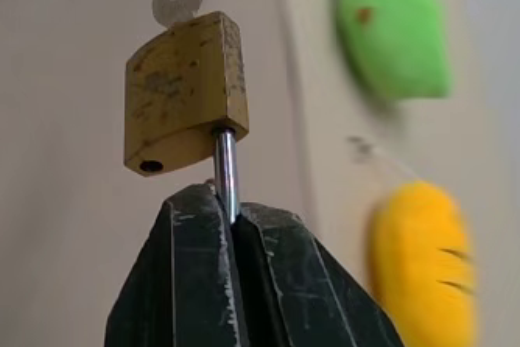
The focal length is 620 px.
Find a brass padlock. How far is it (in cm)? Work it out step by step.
Pixel: (184, 78)
Edge pixels: (126, 70), (242, 70)
Apparent size = 242 - 126 = 116 px
True size ≈ 2.2 cm
Depth = focal length · true size / apparent size = 620 · 2.2 / 116 = 11.8 cm
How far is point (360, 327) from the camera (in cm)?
6.6
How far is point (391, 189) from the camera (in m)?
0.336
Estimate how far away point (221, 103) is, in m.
0.105
